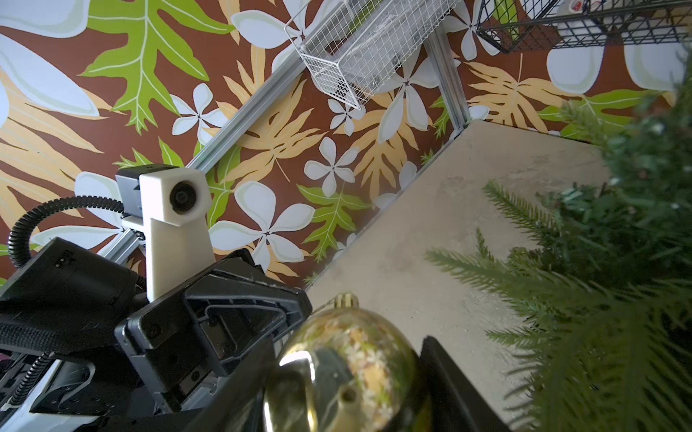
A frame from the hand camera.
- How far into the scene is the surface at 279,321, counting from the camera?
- 0.155 m
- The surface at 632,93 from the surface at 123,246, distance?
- 0.917 m
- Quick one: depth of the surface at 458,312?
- 0.440 m
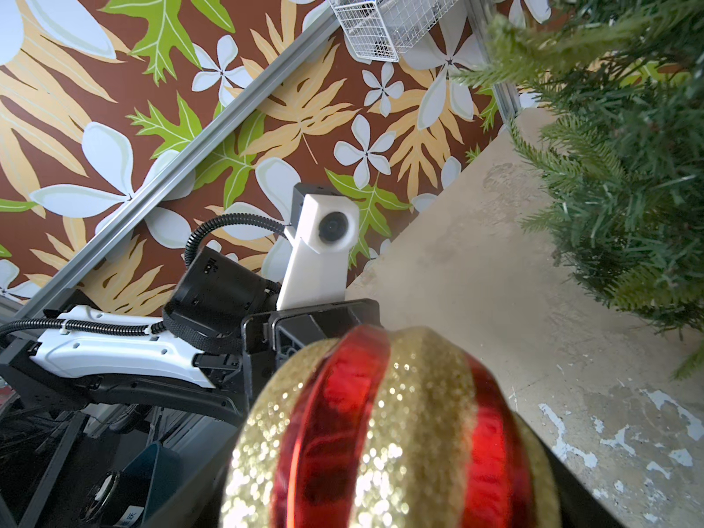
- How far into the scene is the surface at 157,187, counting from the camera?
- 0.546 m
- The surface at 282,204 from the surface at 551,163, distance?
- 0.530 m
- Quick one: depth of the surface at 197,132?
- 0.553 m
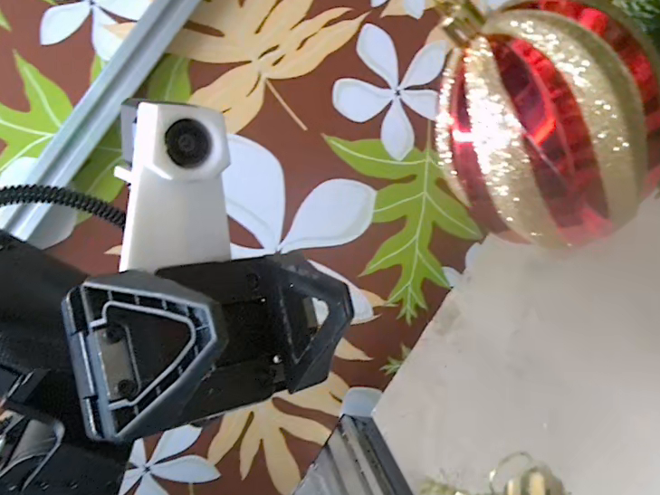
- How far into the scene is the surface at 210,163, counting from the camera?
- 0.334 m
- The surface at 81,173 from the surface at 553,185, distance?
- 0.622 m
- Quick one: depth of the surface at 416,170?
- 0.792 m
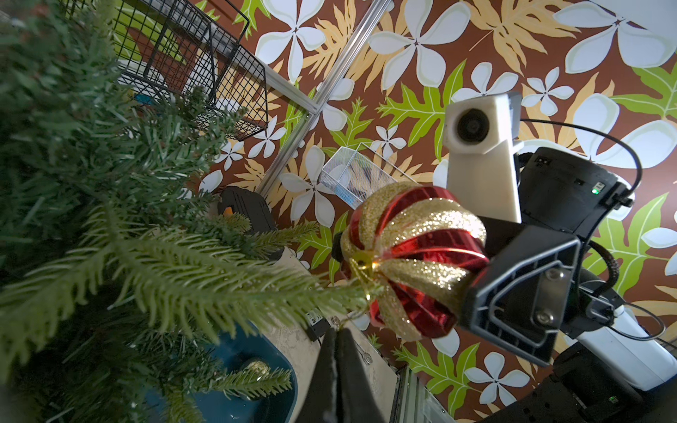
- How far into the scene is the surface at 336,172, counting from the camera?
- 0.732 m
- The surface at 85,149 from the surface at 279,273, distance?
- 0.109 m
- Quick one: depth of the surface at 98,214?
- 0.109 m
